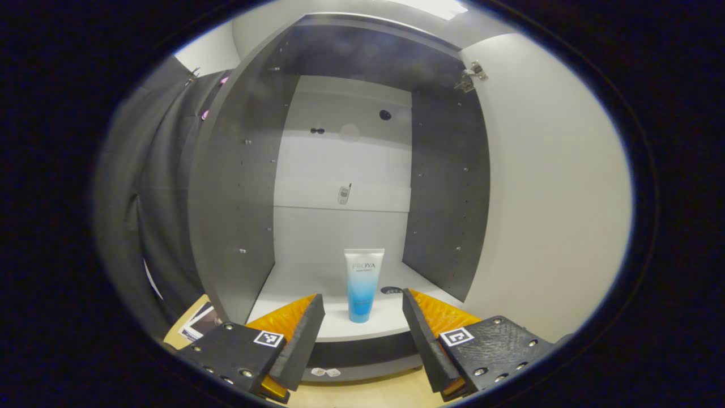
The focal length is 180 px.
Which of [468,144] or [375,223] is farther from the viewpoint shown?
[375,223]

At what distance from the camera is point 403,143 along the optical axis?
0.519 meters

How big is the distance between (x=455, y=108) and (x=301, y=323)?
1.580ft

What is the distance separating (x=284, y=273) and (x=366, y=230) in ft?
0.846

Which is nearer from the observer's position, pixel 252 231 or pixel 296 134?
pixel 252 231

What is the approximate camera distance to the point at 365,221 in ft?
1.626

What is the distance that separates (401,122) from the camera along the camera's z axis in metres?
0.515

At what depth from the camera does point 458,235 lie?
323 mm

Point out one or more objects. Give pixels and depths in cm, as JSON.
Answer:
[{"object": "white-to-blue tube", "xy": [362, 284], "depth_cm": 22.0}, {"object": "cabinet", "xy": [442, 187], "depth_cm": 38.6}]

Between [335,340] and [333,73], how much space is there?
73.0cm

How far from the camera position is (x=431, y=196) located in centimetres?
42.2

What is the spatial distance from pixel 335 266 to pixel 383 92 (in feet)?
2.082

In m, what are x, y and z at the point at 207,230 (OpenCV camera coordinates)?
(-0.146, 0.026, 0.123)

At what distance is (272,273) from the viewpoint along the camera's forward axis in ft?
1.206

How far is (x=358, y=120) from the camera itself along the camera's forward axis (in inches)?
18.97

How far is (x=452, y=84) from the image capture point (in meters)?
0.302

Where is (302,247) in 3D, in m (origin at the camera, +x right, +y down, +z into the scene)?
(-0.160, 0.128, 0.456)

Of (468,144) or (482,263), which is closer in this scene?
(482,263)
